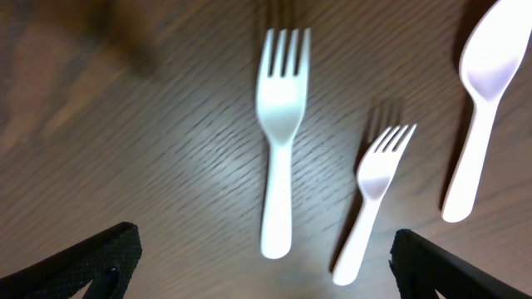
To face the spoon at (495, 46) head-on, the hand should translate 115 mm to the right and 62 mm up.
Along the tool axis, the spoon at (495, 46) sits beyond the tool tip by 70 mm.
